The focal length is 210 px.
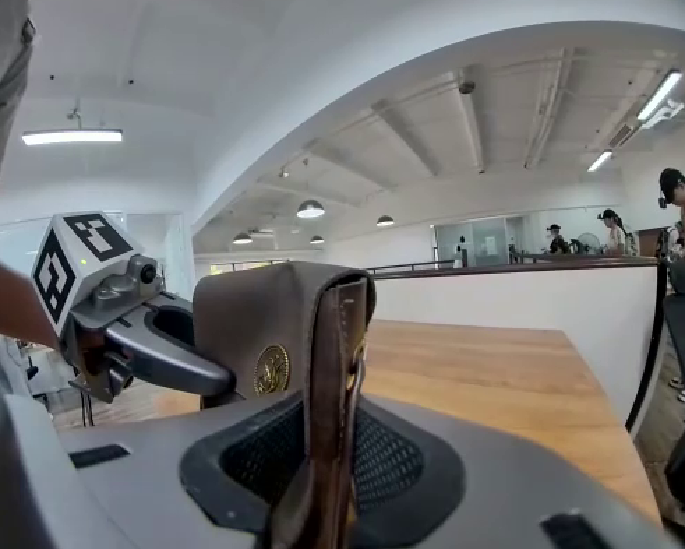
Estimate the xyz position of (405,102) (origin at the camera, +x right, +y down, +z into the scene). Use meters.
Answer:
(1.120, -3.027, 3.100)

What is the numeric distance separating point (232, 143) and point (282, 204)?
3.79 m

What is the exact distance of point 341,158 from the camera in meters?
4.57

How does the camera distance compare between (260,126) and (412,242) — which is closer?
(260,126)

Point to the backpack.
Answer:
[285, 333]

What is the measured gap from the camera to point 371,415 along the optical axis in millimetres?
77

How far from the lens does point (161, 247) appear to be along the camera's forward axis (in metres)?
3.54

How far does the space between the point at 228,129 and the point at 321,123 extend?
1.77 metres

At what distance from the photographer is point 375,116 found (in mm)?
3355

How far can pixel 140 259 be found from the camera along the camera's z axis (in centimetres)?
14.7

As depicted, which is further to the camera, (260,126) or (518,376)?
(260,126)

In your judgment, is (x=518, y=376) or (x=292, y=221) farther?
(x=292, y=221)

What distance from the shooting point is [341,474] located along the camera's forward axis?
0.08 metres

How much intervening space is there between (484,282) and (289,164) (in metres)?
4.47

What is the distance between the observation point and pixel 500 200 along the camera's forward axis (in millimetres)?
4764

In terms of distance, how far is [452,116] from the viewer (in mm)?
3316

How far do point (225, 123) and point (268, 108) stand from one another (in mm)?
1167

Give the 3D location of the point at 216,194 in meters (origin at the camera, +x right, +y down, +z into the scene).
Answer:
(-1.709, -1.116, 2.546)
